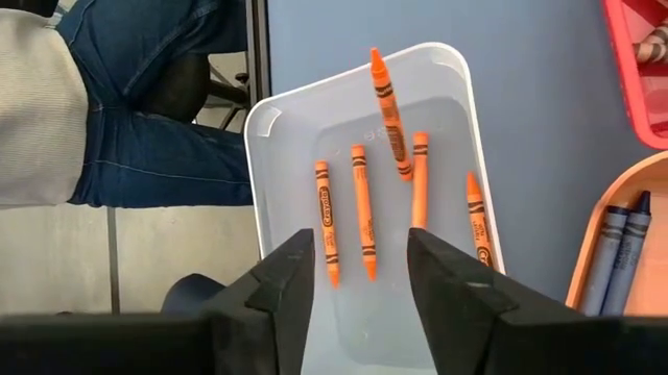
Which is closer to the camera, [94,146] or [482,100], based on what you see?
[482,100]

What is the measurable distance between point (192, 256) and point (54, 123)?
970 millimetres

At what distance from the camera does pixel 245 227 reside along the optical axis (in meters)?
1.285

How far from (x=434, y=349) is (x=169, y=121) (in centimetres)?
72.5

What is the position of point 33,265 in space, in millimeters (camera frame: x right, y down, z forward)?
(-1834, 480, 2083)

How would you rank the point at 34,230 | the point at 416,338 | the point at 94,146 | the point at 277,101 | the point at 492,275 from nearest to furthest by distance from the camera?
the point at 492,275, the point at 277,101, the point at 416,338, the point at 94,146, the point at 34,230

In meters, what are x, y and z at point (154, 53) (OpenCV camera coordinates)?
(-0.314, -0.238, 0.603)

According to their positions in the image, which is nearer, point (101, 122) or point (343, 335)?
point (343, 335)

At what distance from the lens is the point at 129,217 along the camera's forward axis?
5.337 feet

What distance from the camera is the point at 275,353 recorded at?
5.2cm

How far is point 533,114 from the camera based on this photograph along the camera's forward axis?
0.192 meters

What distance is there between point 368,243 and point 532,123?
12.1cm

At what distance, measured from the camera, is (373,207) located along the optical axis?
0.771 feet

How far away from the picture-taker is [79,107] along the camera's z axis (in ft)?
1.892

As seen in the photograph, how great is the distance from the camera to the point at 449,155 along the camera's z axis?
212 millimetres

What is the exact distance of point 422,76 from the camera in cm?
18.5

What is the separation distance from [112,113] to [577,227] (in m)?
0.715
